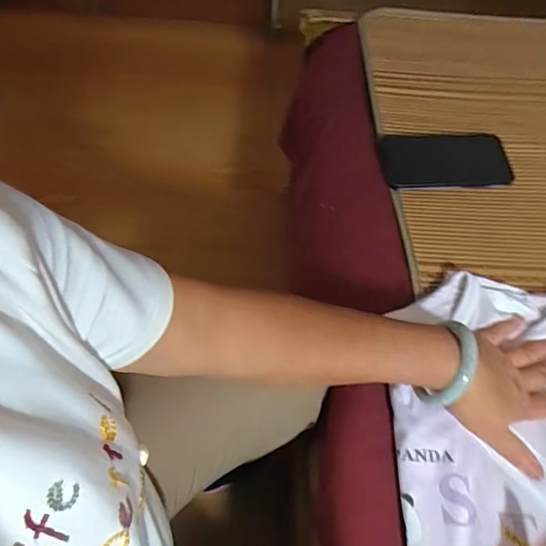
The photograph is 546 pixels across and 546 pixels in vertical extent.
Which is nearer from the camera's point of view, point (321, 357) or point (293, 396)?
point (321, 357)

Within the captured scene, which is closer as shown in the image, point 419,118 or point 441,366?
point 441,366

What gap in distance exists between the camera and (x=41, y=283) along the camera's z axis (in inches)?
9.66

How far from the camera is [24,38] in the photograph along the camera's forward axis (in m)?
1.349

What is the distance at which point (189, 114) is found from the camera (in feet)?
4.252

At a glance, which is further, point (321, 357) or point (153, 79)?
point (153, 79)

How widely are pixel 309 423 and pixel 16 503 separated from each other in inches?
11.76

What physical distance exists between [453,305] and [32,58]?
4.539ft

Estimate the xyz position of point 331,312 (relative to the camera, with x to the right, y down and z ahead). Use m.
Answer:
(0.049, 0.034, 0.396)

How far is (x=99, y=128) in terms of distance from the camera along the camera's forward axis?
1.315 meters

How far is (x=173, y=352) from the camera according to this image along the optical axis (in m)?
0.373

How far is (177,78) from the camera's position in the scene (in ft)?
4.357

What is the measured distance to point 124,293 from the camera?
0.316m

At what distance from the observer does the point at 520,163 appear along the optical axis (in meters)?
0.602

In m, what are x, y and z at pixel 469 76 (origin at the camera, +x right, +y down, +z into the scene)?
(0.283, -0.283, 0.677)

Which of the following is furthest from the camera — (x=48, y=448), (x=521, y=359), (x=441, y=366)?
(x=521, y=359)

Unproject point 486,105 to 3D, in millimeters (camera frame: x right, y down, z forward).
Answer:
(298, -233, 654)

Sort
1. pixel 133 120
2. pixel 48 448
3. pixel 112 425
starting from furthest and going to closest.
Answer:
pixel 133 120
pixel 112 425
pixel 48 448

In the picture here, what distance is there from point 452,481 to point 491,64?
1.961ft

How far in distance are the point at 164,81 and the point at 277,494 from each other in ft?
3.655

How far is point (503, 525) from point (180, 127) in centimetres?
118.0

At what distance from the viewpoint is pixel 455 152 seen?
57.5 cm

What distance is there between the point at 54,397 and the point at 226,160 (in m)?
1.016
